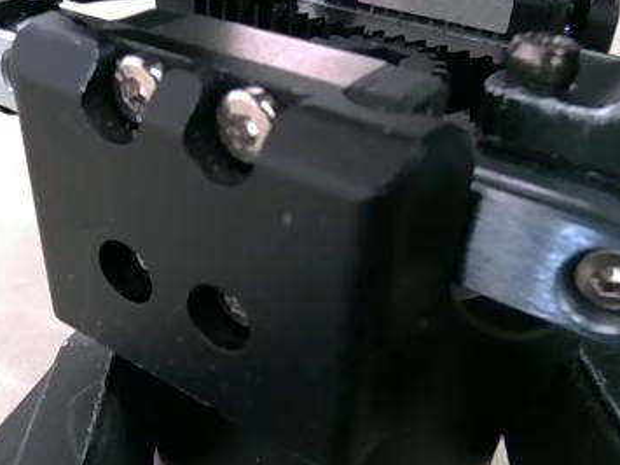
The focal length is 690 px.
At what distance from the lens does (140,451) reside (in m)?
0.07

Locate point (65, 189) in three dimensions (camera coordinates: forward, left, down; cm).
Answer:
(6.0, 2.2, -0.4)

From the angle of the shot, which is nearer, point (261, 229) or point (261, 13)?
point (261, 229)

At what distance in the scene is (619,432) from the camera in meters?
0.06

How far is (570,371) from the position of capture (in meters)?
0.07

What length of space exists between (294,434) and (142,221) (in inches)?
0.86

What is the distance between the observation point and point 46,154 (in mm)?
60

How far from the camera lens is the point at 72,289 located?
0.07 meters

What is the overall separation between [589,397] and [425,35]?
0.04m

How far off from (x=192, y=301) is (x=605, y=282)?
32mm

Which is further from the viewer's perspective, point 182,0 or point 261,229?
point 182,0

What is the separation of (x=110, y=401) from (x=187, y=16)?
0.04 m

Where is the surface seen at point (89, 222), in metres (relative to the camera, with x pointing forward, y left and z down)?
(0.060, 0.019, -0.001)

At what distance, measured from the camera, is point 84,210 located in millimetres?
60

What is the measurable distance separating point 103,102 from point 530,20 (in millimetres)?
42

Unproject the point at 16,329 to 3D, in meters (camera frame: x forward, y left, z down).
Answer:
(0.117, 0.052, 0.017)

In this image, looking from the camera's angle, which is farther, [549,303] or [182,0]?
[182,0]

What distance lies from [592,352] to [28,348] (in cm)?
8.8

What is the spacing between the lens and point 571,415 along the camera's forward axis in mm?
70

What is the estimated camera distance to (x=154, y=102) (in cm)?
5.3

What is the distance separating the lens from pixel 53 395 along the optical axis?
0.214ft
